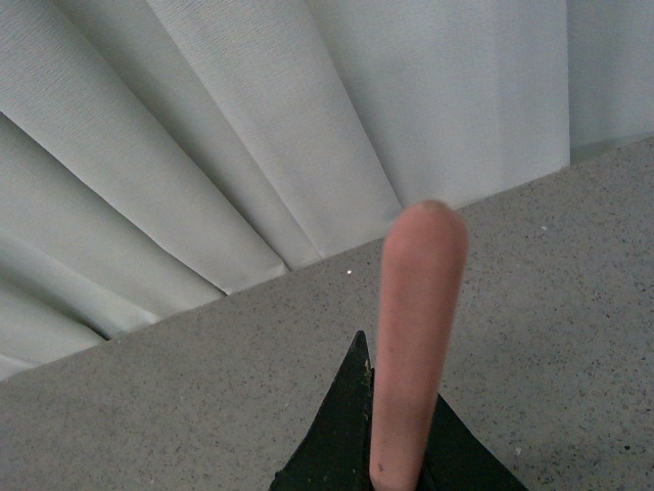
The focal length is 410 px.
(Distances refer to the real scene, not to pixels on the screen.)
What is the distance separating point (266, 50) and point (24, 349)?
48.6 centimetres

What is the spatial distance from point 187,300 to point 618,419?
41.3cm

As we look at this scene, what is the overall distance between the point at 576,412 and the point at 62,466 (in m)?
0.490

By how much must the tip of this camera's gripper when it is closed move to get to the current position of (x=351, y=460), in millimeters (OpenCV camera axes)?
(-4, 9, -40)

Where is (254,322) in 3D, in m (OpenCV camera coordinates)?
(-0.077, 0.077, 0.433)

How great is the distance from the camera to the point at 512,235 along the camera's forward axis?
0.369 metres

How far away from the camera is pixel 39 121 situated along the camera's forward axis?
265 mm

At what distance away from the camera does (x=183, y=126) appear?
0.329 m

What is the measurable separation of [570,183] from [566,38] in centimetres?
12.9

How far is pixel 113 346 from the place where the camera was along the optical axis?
0.503 meters

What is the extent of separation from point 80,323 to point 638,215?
2.013 feet

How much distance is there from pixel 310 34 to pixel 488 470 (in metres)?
0.277

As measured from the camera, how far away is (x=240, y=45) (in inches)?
9.95

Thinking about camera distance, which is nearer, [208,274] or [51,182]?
[51,182]

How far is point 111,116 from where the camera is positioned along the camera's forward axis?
0.282 metres

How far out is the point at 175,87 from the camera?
0.300 meters

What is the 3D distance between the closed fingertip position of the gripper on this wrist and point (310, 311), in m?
0.315

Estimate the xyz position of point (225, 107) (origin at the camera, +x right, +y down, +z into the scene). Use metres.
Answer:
(-0.071, -0.099, 0.281)

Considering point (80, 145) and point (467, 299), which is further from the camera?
point (467, 299)

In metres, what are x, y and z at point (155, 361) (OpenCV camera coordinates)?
(-0.195, 0.126, 0.460)

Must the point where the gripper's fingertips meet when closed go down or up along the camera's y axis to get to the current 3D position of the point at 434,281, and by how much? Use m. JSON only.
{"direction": "up", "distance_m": 0.019}

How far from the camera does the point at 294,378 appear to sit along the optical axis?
0.377 m

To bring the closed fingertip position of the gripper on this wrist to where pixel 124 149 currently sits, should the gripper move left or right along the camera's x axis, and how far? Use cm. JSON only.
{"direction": "left", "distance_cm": 15.7}

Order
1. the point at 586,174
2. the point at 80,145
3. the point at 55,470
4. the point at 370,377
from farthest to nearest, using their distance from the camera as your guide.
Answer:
the point at 55,470 → the point at 586,174 → the point at 80,145 → the point at 370,377

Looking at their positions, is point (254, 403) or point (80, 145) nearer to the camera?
point (80, 145)

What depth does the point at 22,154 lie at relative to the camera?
305 millimetres

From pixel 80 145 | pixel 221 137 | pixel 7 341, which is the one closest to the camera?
pixel 80 145
